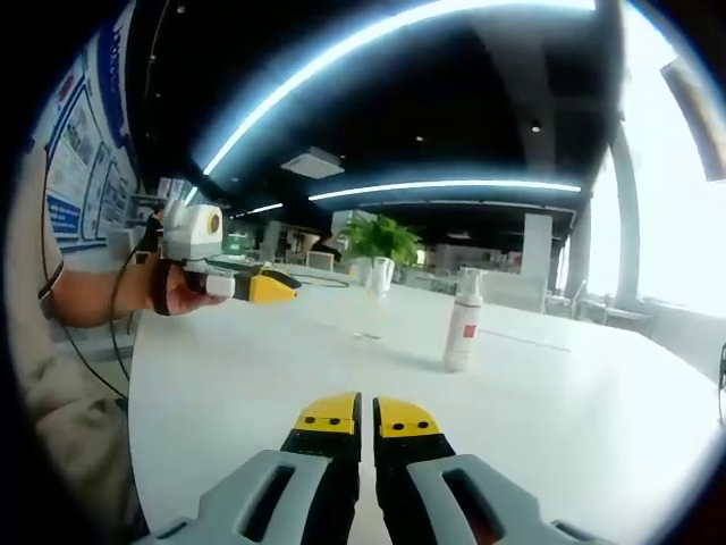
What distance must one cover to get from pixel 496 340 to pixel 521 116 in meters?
2.61

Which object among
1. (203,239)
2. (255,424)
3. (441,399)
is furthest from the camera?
(203,239)

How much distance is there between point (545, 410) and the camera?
16.5 cm

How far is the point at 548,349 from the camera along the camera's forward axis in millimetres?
365

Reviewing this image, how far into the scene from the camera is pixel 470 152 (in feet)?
8.98

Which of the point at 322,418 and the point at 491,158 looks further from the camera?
the point at 491,158

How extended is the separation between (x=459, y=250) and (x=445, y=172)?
2023mm

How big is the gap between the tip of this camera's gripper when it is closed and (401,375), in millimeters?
132

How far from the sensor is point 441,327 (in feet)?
1.61

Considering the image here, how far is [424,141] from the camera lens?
8.981 ft

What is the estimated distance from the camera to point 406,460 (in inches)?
2.25

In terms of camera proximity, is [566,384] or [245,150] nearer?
[566,384]

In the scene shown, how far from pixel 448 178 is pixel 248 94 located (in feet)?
10.60

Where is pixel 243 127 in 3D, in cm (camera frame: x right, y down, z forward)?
(-174.0, -204.8, 240.7)

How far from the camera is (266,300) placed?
0.766 ft

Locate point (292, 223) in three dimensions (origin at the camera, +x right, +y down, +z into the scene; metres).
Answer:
(-1.835, -1.296, 5.158)

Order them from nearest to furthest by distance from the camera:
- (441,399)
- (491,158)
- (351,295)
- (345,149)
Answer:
(441,399) < (351,295) < (491,158) < (345,149)

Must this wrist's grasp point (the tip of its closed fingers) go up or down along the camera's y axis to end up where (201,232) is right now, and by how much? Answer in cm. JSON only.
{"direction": "up", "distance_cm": 11.1}

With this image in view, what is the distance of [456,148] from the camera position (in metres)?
2.72

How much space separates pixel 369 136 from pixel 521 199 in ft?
9.78

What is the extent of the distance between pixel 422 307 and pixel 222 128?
3864 mm

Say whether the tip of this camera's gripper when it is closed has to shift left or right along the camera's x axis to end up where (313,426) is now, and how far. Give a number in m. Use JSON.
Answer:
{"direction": "left", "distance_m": 0.033}

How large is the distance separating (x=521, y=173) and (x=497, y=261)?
229.4 centimetres

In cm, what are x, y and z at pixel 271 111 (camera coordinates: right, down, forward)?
(-130.6, -217.4, 234.5)

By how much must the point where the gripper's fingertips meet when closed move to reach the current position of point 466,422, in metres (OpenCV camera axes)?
(0.066, 0.061, 0.033)

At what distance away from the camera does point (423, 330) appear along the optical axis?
0.45m
